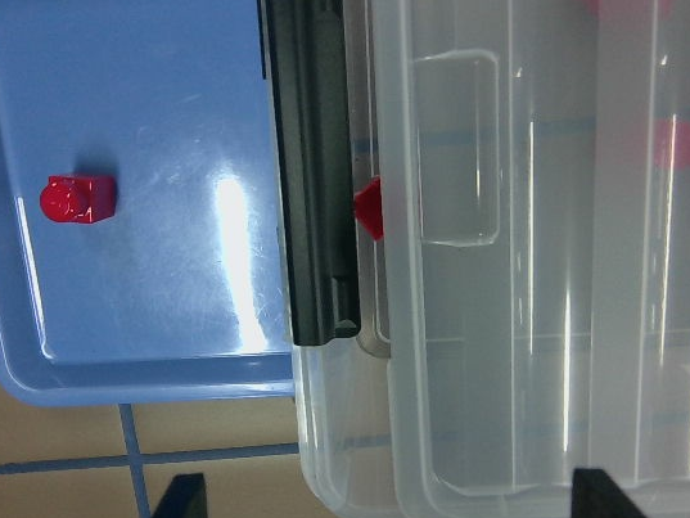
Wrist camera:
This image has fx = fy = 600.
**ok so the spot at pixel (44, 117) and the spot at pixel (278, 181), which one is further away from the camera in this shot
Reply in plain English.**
When the spot at pixel (44, 117) and the spot at pixel (278, 181) are compared by camera distance, the farther is the spot at pixel (44, 117).

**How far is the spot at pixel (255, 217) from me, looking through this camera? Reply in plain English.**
The camera sees the spot at pixel (255, 217) at a depth of 442 millimetres.

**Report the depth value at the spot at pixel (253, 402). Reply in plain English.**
Looking through the camera, the spot at pixel (253, 402) is about 473 millimetres away.

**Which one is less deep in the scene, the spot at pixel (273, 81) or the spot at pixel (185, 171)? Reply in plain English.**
Between the spot at pixel (273, 81) and the spot at pixel (185, 171), the one more in the foreground is the spot at pixel (273, 81).

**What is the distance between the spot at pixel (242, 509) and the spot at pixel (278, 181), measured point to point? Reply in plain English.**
The distance separating the spot at pixel (242, 509) and the spot at pixel (278, 181) is roughly 338 millimetres.

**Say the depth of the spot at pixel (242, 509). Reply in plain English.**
Measured from the camera, the spot at pixel (242, 509) is 495 millimetres away.

